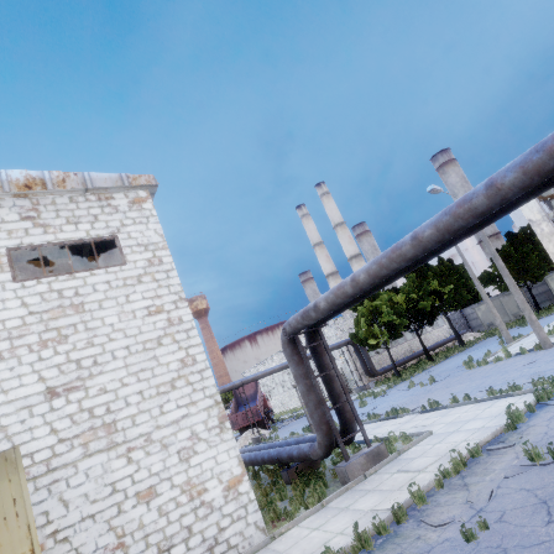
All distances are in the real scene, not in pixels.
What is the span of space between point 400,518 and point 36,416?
8445 millimetres

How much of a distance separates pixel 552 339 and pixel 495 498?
1970 centimetres

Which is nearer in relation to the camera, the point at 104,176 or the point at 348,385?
the point at 104,176

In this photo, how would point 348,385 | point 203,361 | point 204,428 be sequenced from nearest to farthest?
point 204,428 → point 203,361 → point 348,385

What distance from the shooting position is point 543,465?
7983 mm

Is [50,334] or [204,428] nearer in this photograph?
[50,334]

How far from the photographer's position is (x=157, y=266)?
12.3m

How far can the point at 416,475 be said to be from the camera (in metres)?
10.4

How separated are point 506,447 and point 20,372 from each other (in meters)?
11.9

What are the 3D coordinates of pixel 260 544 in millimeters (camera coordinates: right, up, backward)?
(-414, -6690, -9892)

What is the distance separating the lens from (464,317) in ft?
178

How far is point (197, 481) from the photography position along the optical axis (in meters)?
10.3

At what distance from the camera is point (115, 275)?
457 inches

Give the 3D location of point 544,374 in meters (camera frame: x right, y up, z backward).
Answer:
(10.46, -3.81, -15.43)

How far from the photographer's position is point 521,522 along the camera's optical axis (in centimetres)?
638

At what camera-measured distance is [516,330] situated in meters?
36.5

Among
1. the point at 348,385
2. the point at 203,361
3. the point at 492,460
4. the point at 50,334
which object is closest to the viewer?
the point at 492,460

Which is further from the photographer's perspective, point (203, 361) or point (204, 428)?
point (203, 361)

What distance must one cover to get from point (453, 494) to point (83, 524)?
816 cm

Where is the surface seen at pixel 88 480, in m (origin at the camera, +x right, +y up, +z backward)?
(-4.41, -4.76, -9.28)

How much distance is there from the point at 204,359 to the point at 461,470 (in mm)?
7293

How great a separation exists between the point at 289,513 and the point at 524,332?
1169 inches

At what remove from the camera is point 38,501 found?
8.72 meters
